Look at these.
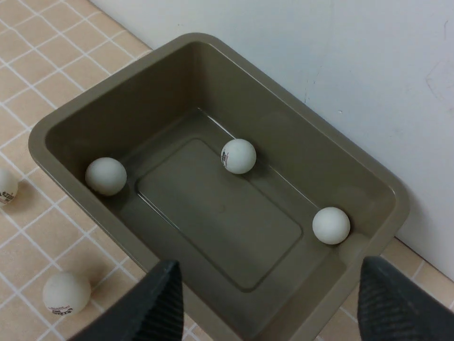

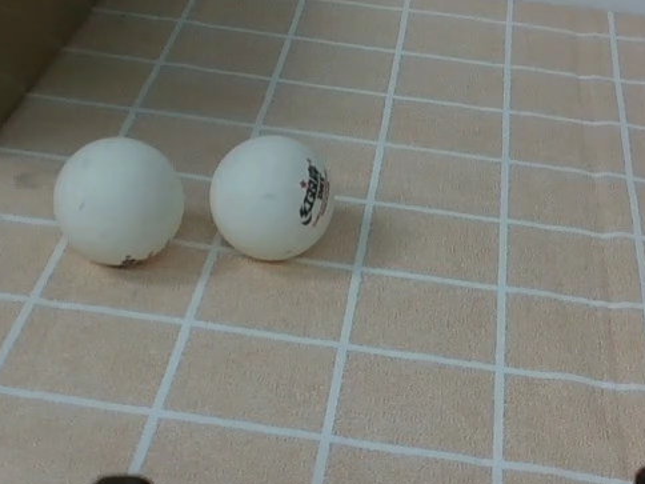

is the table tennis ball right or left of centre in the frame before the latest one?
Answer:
Right
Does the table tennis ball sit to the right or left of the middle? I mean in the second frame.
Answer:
Left
